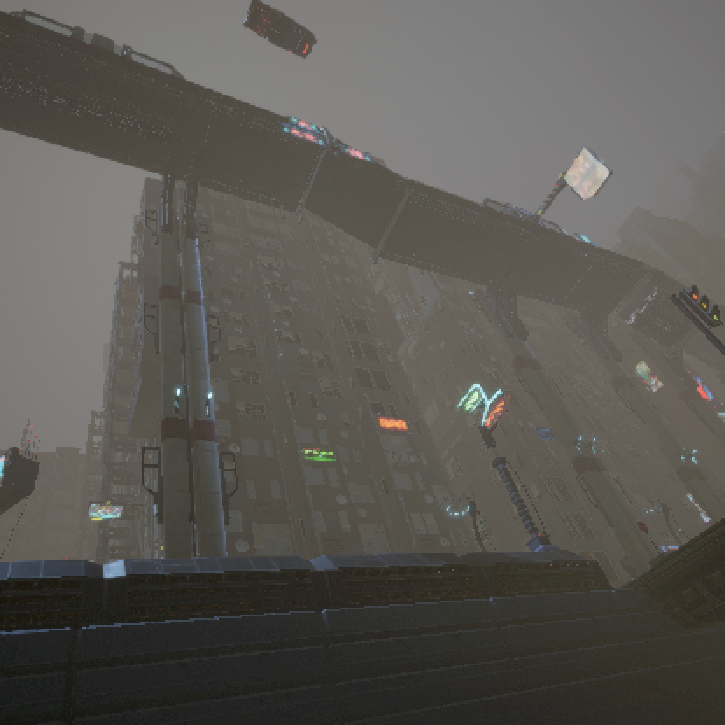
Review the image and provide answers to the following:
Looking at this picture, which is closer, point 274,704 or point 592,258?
point 274,704

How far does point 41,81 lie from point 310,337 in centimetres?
2215

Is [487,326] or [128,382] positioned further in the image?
[487,326]

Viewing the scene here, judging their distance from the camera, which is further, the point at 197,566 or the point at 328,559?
the point at 328,559

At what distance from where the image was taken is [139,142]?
3384 cm

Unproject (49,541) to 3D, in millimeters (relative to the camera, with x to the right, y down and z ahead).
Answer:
(-39165, 22523, 69438)

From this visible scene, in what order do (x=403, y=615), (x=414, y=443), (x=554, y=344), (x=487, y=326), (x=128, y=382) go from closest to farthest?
(x=403, y=615)
(x=414, y=443)
(x=128, y=382)
(x=487, y=326)
(x=554, y=344)

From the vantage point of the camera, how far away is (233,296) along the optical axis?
43331mm

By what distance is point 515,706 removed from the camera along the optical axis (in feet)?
50.4

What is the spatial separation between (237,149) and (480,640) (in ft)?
101

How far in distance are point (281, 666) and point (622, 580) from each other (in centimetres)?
3002

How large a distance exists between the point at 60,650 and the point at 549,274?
1649 inches

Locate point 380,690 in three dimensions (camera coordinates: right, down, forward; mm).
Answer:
(473, 8520, 14096)

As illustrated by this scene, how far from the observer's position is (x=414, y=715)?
13986 mm

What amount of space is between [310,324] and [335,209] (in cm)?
967

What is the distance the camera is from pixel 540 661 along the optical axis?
16835 millimetres

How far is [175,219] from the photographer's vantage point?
3510cm

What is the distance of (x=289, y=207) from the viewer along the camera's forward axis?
40099 mm

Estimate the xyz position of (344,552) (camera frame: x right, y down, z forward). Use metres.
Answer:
(-0.96, 9.88, 28.61)

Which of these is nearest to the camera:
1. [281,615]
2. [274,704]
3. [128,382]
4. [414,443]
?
[274,704]

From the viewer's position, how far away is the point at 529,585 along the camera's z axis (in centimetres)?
1970

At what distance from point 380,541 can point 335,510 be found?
12.9 feet

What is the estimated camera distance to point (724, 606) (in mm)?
19409
